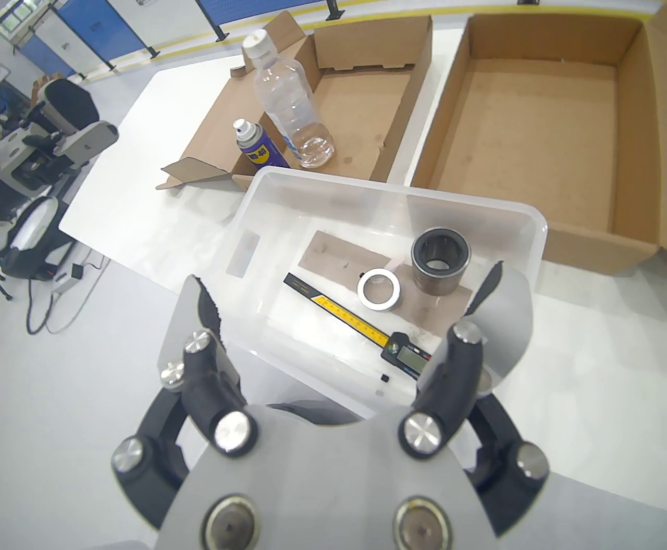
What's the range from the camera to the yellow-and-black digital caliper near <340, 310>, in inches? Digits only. 12.0
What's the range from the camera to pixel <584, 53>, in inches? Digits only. 11.7
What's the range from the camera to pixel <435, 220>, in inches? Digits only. 9.9
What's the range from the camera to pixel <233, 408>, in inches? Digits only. 2.6
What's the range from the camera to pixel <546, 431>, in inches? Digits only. 8.4
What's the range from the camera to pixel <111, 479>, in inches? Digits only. 44.5
